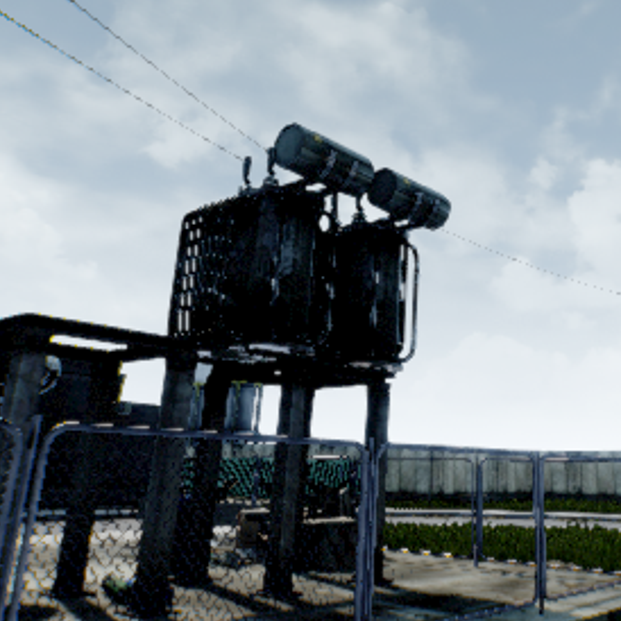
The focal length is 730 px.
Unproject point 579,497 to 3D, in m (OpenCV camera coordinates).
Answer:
(19.06, 13.03, 50.15)

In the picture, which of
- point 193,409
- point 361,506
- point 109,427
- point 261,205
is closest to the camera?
point 109,427

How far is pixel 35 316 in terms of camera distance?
10072mm

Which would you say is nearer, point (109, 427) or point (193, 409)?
point (109, 427)

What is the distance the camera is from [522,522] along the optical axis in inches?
1287

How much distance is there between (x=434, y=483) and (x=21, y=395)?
38497 mm

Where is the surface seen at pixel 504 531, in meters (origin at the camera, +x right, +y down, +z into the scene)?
(5.67, 6.24, 20.91)

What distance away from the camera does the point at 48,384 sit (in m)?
14.4

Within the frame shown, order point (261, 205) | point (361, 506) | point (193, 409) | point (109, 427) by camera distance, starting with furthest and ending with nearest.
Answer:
1. point (193, 409)
2. point (261, 205)
3. point (361, 506)
4. point (109, 427)

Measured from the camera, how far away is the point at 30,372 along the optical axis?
9905 mm

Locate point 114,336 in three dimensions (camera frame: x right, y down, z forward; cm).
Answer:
(-258, 29, 1082)

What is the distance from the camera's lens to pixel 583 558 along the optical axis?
51.4 ft

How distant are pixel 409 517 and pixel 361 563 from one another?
2794 cm

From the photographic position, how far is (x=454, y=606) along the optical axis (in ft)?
36.6

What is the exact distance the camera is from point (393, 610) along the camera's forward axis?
10849mm

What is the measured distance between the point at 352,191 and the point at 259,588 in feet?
22.7

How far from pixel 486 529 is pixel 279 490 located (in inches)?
460

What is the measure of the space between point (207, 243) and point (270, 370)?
8.23 feet

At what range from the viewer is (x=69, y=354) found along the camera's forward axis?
12.7 metres

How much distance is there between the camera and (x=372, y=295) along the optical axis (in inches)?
552

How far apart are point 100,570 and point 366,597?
844 cm

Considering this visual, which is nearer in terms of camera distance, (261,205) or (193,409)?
(261,205)
